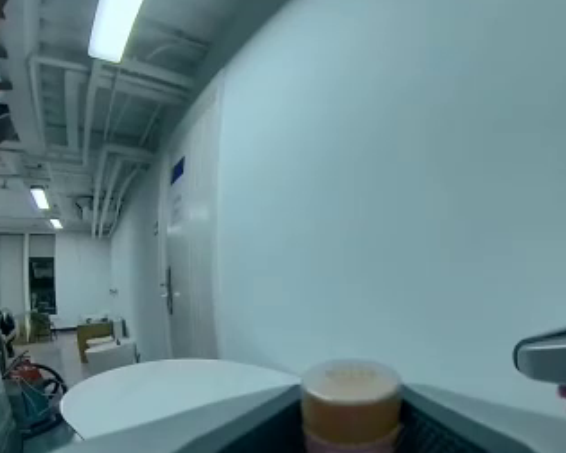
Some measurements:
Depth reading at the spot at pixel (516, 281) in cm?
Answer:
33.3
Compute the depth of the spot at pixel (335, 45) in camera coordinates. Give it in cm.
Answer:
71.8
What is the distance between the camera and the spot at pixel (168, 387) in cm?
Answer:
71.9
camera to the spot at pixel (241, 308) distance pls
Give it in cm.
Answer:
100.1
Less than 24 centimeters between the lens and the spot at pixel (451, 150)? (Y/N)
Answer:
N
